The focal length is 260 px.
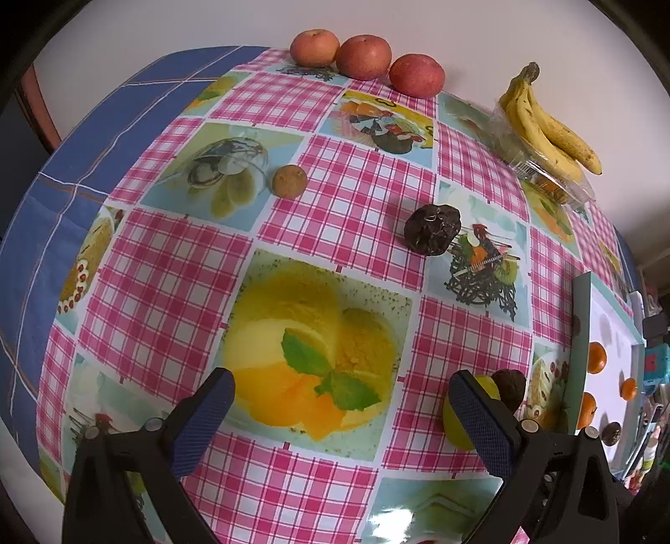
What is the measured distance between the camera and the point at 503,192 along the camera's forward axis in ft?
0.74

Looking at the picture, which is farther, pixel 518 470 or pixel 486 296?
pixel 486 296

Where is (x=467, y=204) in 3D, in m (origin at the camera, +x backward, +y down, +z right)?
(-0.210, -0.084, 0.121)

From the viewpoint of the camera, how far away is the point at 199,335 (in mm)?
143

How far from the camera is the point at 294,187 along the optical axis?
0.551 feet

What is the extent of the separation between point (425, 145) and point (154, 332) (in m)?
0.29

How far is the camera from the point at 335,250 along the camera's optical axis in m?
0.17

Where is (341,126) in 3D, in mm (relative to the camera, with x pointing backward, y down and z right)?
(-214, -164, 2)

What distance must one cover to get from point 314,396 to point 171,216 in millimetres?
169

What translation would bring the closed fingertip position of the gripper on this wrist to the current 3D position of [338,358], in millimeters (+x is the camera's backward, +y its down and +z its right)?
(-24, 5, 0)

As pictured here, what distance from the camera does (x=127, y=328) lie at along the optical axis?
133mm

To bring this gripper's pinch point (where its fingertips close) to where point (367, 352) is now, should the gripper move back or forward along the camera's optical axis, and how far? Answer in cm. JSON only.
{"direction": "forward", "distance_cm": 2.8}

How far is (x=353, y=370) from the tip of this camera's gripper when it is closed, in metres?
0.03

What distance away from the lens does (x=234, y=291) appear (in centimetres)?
15.5

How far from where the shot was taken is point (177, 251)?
0.15 metres

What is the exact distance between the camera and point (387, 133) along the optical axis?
220 mm

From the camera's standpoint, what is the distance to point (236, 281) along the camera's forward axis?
0.16 metres

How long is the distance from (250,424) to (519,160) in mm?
391

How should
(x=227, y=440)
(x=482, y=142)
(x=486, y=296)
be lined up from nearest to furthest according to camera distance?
(x=227, y=440) < (x=486, y=296) < (x=482, y=142)

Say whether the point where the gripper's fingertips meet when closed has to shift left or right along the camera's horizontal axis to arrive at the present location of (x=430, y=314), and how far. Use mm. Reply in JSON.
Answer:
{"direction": "right", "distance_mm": 65}

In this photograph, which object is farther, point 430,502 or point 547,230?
point 547,230

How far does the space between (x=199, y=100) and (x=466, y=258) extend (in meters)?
0.34

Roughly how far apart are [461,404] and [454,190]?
0.642 ft

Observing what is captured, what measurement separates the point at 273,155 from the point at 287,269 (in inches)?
4.31

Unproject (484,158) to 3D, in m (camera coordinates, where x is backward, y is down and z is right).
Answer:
(-0.244, -0.164, 0.176)

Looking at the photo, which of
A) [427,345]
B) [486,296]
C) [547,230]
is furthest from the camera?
[547,230]

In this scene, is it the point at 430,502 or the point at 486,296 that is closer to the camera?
the point at 430,502
